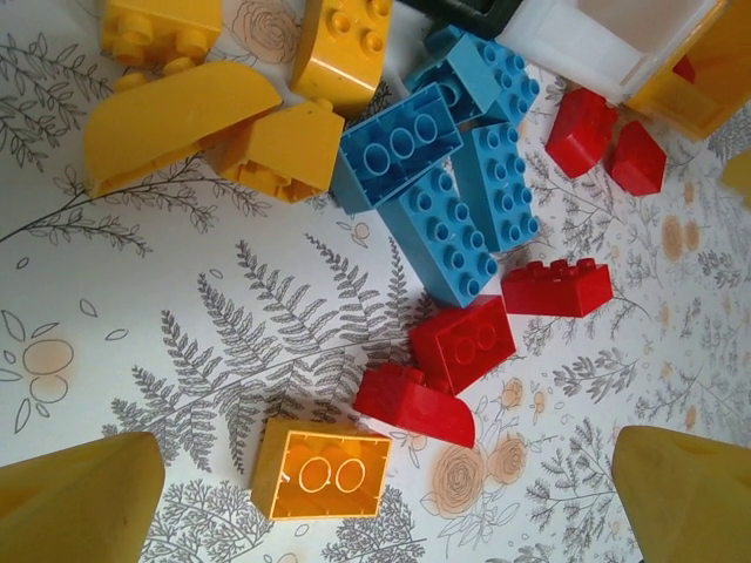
Query: In the camera's view, which way, right or left, should the orange-yellow brick near (144, 32) be pushed to move it toward the gripper?
Result: right
Query: If the image were mirrored left-to-right, which side would the orange-yellow lego near (319, 469) be on relative to the orange-yellow brick near (144, 32), left or right?
Result: left
Query: If you index the photo as a matrix with rows counted from the top, does the orange-yellow brick near (144, 32) sit in an earlier row than the orange-yellow lego near (319, 469)?
Result: yes
Query: In a Cartesian frame with y pointing up over the image, would subtracting the y of the orange-yellow brick near (144, 32) from the y of the orange-yellow lego near (319, 469) give a negative or positive number?
Result: negative
